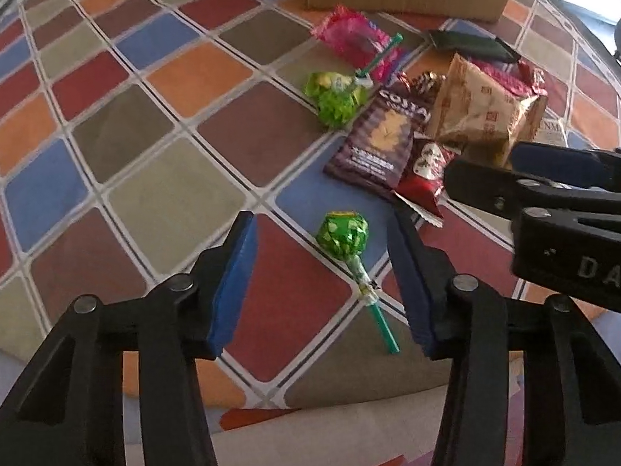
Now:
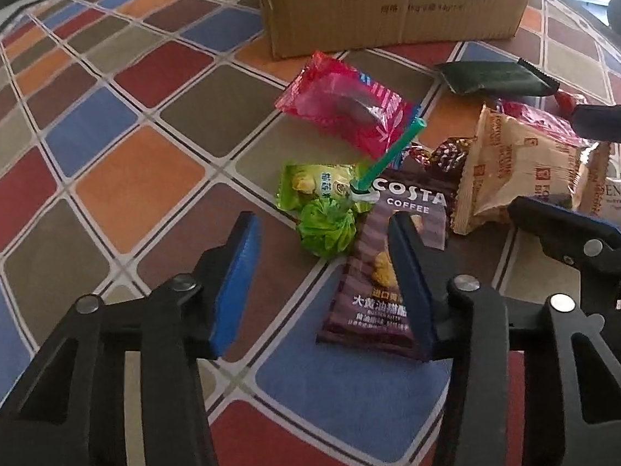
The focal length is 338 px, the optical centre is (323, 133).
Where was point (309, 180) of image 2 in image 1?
[327, 80]
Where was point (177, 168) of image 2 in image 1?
[231, 69]
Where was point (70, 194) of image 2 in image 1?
[142, 81]
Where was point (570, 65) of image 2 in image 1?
[544, 51]
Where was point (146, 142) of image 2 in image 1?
[207, 52]
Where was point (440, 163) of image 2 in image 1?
[417, 86]
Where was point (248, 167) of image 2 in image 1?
[285, 73]
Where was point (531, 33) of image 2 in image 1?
[514, 22]
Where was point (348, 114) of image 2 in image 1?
[358, 47]
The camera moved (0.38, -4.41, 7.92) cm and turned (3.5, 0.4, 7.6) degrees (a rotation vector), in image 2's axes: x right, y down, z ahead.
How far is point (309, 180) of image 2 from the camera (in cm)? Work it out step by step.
In image 1: (327, 80)
Lens distortion: small
Corrected for the turn = (327, 80) rotated by (-3.5, -0.4, -7.6) degrees = (319, 101)
Disparity in y = 101 - 180 = -79 px
Pixels from centre = 101 - 133 = -32 px
Depth = (focal length · move down - pixels from centre · move ahead) / disparity = (338 · (-4.41) - (-32) · 7.92) / (-79) = (-1490.58 - (-253.44)) / (-79) = -1237.14 / (-79) = 15.7 cm
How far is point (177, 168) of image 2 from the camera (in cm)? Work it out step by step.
In image 1: (231, 69)
Lens distortion: too large to triangulate
Depth by eye ≈ 17.6 cm
